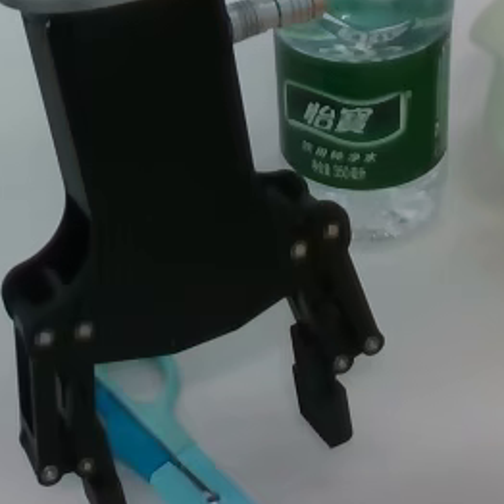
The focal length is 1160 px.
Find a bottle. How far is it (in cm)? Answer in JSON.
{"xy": [364, 72], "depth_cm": 37.7}
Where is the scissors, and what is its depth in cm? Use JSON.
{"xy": [151, 439], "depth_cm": 35.6}
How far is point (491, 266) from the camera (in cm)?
40.7
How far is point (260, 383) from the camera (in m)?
0.377
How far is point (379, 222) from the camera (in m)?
0.414
